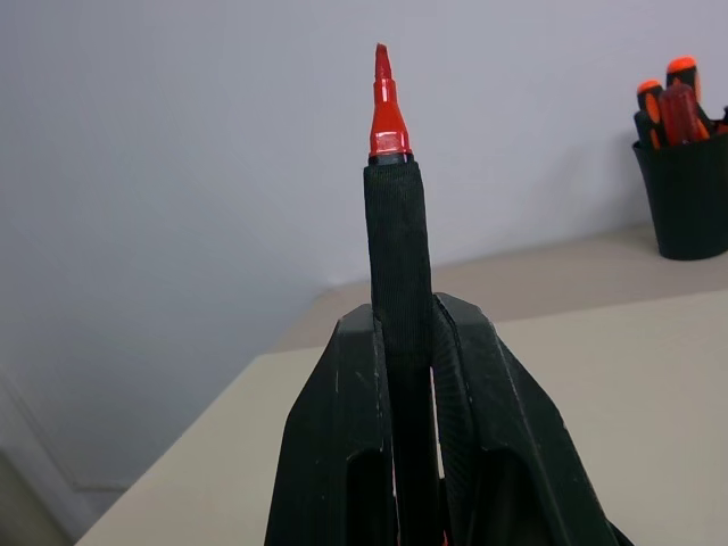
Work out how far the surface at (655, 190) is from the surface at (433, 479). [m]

0.468 m

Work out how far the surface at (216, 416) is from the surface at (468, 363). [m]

0.461 m

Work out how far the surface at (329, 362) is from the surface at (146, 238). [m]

0.853 m

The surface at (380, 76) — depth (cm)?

10.4 cm

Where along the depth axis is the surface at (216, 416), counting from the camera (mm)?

474 mm

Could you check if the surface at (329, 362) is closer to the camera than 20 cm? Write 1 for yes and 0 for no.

1

